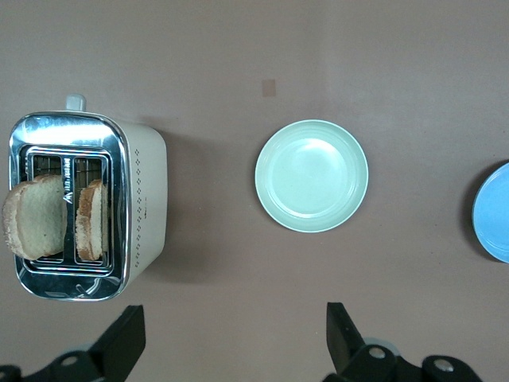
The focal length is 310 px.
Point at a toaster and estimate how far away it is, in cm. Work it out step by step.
Pixel: (73, 143)
Edge pixels: (88, 112), (88, 300)
Apparent size = 300 - 112 = 188 px
Actual size ≈ 24.6 cm
Distance from the camera = focal length × actual size / apparent size = 310 × 24.6 / 188 = 40.6 cm
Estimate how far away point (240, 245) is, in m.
0.581
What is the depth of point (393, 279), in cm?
58.7
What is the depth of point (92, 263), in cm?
40.4
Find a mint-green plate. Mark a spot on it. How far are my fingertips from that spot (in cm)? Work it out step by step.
Where the fingertips would meet: pixel (237, 311), depth ≈ 16.4 cm
Mint-green plate: pixel (312, 165), depth ≈ 55.4 cm
Forward = object depth - fingertip depth = 55.4 - 16.4 = 39.0 cm
Right of the fingertips ≈ 10.9 cm
Down from the fingertips ≈ -11.5 cm
Straight-line distance = √(forward² + right² + down²) = √(39.0² + 10.9² + (-11.5)²) = 42.1 cm
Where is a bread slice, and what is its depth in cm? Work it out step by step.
Pixel: (34, 211)
Edge pixels: (30, 181), (39, 257)
Apparent size = √((39 - 30)² + (257 - 181)²) = 77 px
Actual size ≈ 9.7 cm
Distance from the camera = focal length × actual size / apparent size = 310 × 9.7 / 77 = 39.1 cm
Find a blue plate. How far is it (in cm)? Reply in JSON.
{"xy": [490, 214], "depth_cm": 56.0}
